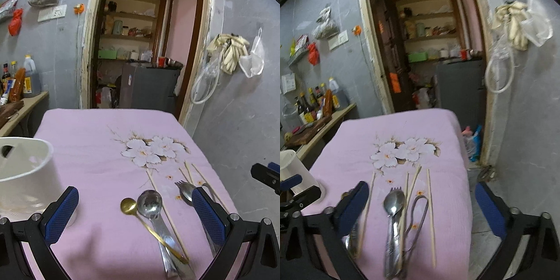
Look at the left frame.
depth to the surface at column 194, row 85: 0.715 m
greater camera distance (the table @ column 92, row 136, the small gold spoon @ column 129, row 206): the table
camera range to the large steel spoon @ column 150, row 204: 0.196 m
foreground pick, the surface at column 130, row 202 vs the surface at column 106, row 65: the surface at column 130, row 202
farther one between the surface at column 178, row 161 and the surface at column 19, row 157: the surface at column 178, row 161
greater camera distance (the surface at column 37, row 136, the surface at column 217, row 206): the surface at column 37, row 136
direct distance the large steel spoon @ column 150, row 204–the small gold spoon @ column 129, row 206: 0.034 m
the table @ column 92, row 136 distance from the surface at column 130, row 202: 0.214 m
